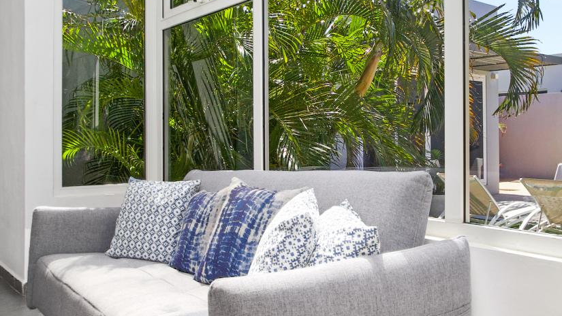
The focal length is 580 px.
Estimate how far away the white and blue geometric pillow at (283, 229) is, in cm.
200.0
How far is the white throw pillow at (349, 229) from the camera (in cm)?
196.5
